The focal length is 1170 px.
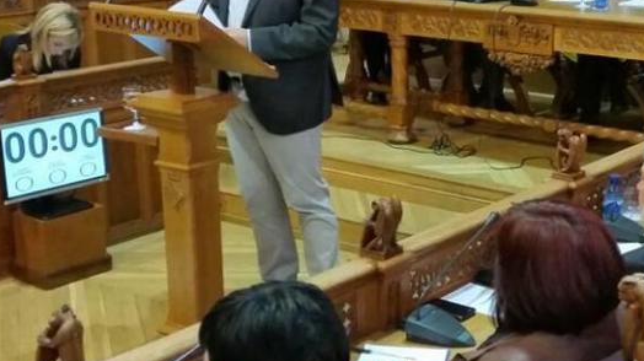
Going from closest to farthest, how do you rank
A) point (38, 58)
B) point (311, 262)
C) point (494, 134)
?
1. point (311, 262)
2. point (38, 58)
3. point (494, 134)

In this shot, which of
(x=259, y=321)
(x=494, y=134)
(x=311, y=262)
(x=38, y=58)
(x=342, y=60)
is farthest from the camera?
(x=342, y=60)

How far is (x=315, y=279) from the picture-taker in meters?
2.65

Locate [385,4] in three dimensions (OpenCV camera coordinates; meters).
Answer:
(0.32, -0.90, 6.01)

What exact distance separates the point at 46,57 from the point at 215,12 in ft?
4.91

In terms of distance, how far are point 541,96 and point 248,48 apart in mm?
3696

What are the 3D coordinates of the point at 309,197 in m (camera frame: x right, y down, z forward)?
(-0.04, 0.05, 3.79)

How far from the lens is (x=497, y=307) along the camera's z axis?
2040mm

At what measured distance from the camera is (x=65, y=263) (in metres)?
4.77

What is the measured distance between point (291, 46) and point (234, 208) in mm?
2190

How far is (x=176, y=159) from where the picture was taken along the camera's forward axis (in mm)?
3548

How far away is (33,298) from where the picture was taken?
4.61m

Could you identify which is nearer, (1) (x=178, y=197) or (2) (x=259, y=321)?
(2) (x=259, y=321)

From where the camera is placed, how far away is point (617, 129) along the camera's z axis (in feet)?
18.3

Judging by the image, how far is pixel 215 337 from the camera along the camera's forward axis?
68.2 inches

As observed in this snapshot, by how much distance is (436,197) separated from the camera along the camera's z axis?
5400 millimetres

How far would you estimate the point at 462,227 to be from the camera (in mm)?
3006

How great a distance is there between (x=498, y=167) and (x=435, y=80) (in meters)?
1.81

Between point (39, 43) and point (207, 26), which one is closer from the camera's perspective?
point (207, 26)

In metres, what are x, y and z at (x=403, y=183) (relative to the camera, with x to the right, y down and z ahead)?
(0.39, 0.01, 5.52)

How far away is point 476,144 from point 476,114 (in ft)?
0.50

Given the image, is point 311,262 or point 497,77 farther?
point 497,77

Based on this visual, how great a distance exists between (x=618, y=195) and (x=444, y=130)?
2765 mm
